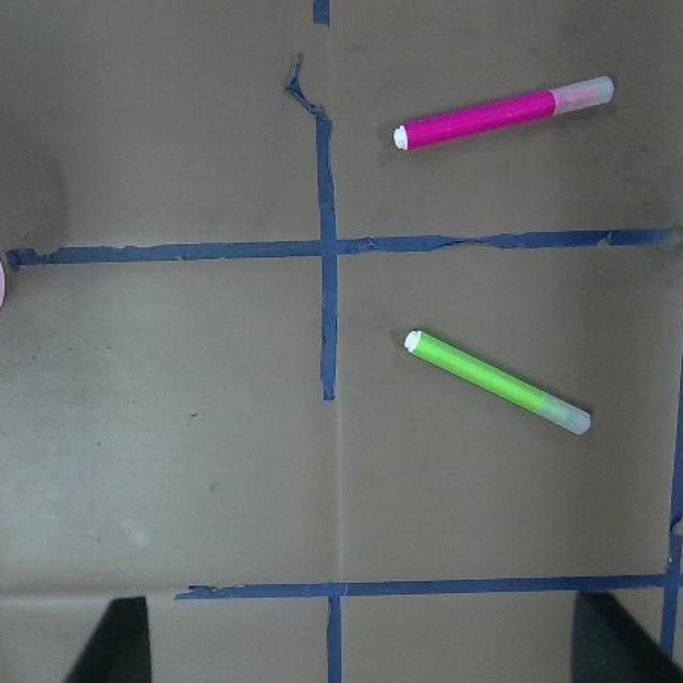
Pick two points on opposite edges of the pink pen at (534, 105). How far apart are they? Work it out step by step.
Actual size ≈ 13.6 cm
Edge pixels: (395, 139), (613, 87)
Size in the image = sqrt((613 - 395)^2 + (139 - 87)^2) = 224 px
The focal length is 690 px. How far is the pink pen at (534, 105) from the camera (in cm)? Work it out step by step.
Distance = focal length * actual size / size in the image = 690 * 13.6 / 224 = 41.9 cm
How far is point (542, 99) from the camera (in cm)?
42.0
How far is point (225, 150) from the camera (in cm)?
43.8
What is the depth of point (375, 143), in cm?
43.7
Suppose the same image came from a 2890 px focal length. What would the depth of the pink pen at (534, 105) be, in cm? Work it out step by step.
Distance = focal length * actual size / size in the image = 2890 * 13.6 / 224 = 175.5 cm
